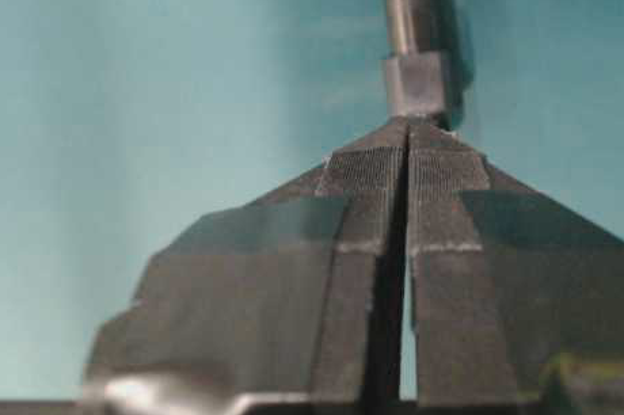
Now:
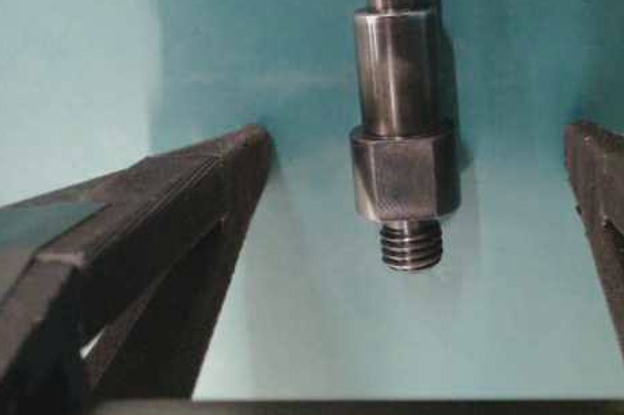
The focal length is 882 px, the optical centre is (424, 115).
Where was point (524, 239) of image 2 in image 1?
[513, 140]
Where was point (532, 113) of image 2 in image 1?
[512, 43]
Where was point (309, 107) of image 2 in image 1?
[351, 45]
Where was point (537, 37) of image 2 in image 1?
out of view
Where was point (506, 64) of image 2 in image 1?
[491, 7]
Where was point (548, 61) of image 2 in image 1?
[521, 4]
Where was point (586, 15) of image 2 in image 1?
out of view
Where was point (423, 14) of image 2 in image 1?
out of view
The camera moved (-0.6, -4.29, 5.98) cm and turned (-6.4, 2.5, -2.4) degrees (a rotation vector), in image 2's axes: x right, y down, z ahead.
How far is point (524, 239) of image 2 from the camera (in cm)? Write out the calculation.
In image 1: (513, 140)
Lens distortion: small
Without the rotation = (513, 140) rotated by (6.4, -2.5, 2.4) degrees = (475, 44)
Parallax in y = 44 - 239 = -195 px
Pixels from centre = 44 - 115 = -71 px
Depth = (focal length * move down - pixels from centre * move ahead) / parallax = (882 * (-4.29) - (-71) * 5.98) / (-195) = (-3783.78 - (-424.58)) / (-195) = -3359.2 / (-195) = 17.2 cm
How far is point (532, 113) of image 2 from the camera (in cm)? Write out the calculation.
In image 1: (512, 43)
Lens distortion: small
Without the rotation = (512, 43) rotated by (6.4, -2.5, 2.4) degrees = (479, -54)
Parallax in y = -54 - 113 = -167 px
Pixels from centre = -54 - 115 = -169 px
Depth = (focal length * move down - pixels from centre * move ahead) / parallax = (882 * (-4.29) - (-169) * 5.98) / (-167) = (-3783.78 - (-1010.62)) / (-167) = -2773.16 / (-167) = 16.6 cm
